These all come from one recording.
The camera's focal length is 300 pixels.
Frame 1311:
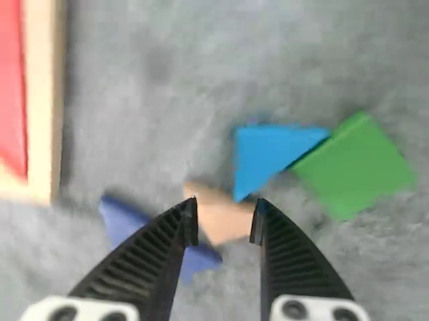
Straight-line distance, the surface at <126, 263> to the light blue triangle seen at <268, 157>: 0.063 meters.
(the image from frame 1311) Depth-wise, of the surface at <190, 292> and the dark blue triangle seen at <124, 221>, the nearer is the dark blue triangle seen at <124, 221>.
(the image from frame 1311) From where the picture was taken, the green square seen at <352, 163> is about 0.119 meters away.
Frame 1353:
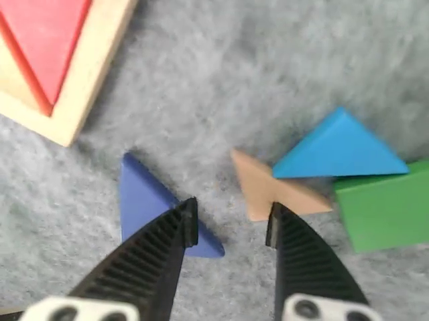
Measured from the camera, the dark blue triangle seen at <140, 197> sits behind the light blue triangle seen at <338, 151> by 0.021 meters.
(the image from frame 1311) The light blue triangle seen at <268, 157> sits 0.118 meters from the camera.
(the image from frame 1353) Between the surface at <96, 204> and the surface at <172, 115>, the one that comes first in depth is the surface at <172, 115>.
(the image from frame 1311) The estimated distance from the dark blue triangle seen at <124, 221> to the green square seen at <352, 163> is 0.098 meters.
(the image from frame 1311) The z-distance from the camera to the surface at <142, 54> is 0.113 meters.
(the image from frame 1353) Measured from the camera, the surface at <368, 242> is 0.125 meters away.
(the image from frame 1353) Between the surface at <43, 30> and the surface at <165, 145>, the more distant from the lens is the surface at <165, 145>.
